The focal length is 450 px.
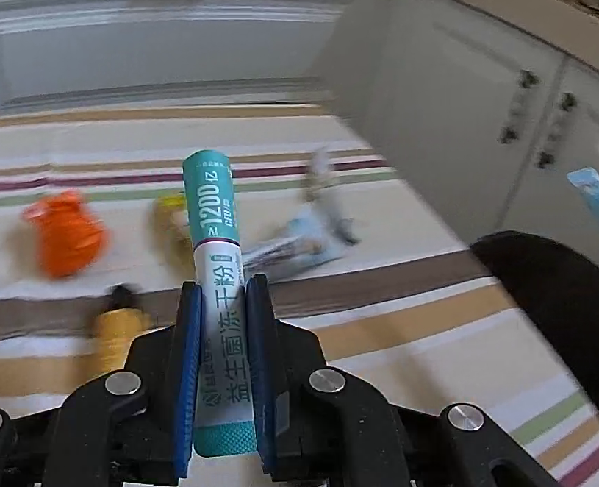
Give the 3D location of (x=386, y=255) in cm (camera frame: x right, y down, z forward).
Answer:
(6.0, 0.9, 30.9)

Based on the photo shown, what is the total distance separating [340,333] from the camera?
25.1 centimetres

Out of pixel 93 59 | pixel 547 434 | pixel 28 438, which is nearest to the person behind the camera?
pixel 28 438

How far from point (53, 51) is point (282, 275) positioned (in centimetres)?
57.2

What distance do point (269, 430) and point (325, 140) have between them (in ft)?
1.239

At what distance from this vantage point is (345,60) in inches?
33.10

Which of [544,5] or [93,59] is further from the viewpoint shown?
[93,59]

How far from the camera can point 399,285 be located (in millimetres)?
288

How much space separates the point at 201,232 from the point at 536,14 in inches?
24.34

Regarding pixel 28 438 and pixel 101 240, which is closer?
pixel 28 438

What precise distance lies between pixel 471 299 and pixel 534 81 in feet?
1.483

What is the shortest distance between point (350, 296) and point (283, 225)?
0.075m

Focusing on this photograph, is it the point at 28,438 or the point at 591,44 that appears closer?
the point at 28,438

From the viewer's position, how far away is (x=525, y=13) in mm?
530

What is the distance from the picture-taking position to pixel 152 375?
0.082 metres

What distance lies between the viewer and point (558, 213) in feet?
1.957

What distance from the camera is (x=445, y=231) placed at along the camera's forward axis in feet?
1.126

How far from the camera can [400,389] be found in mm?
229

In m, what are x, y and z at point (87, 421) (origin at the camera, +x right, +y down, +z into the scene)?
(-0.033, 0.031, 0.064)

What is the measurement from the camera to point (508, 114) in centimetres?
60.9

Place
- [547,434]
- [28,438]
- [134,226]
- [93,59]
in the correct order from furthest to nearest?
[93,59], [134,226], [547,434], [28,438]

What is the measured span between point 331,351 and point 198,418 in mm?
141

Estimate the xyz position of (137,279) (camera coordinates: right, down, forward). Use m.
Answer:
(-0.094, 0.022, 0.252)
